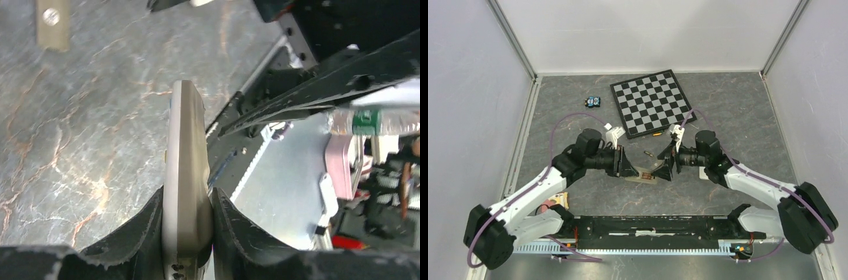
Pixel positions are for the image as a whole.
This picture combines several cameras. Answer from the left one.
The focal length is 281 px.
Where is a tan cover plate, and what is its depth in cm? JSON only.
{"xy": [52, 22], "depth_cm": 22.8}
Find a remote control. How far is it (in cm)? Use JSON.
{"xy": [186, 129], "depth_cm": 14.9}
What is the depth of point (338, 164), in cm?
75.3
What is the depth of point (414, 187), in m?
3.472
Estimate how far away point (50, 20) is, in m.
0.227
